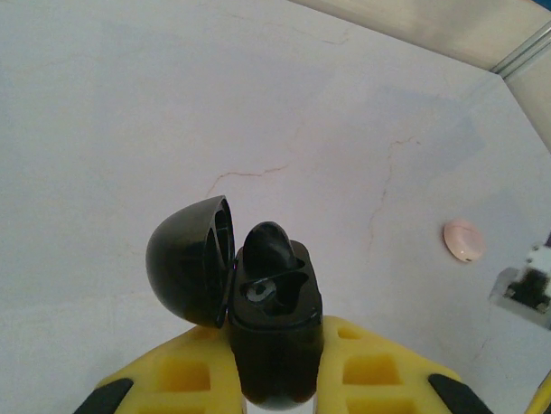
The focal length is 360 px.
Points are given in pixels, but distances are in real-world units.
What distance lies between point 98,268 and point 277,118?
0.737 feet

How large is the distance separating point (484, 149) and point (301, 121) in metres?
0.354

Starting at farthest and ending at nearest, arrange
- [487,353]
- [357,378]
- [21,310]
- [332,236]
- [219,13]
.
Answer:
[219,13], [487,353], [332,236], [21,310], [357,378]

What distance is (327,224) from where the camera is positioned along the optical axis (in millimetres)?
330

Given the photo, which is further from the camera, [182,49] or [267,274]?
[182,49]

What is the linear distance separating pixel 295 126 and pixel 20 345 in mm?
291

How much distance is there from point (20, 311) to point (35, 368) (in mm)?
32

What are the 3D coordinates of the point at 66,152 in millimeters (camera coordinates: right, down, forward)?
(-147, -38, 247)

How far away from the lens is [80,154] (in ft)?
0.826

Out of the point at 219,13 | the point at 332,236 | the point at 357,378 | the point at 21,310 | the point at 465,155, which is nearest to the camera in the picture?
the point at 357,378

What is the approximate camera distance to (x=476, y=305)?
37.3 centimetres

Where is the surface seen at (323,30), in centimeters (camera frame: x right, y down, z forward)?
(6.8, -25.0, 49.8)

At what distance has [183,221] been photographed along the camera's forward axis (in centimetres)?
8.1

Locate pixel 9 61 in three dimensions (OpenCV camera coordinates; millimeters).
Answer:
(-196, -107, 259)

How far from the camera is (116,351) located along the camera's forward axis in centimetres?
20.7

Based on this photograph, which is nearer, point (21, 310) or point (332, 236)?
point (21, 310)

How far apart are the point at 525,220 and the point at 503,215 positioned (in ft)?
0.176

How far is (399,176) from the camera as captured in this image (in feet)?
1.373

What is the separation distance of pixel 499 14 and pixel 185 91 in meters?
0.658

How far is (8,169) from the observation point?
0.225 metres

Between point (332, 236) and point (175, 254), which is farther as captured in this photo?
point (332, 236)

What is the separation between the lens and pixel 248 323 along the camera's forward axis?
0.070 metres

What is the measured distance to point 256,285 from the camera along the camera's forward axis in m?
0.083
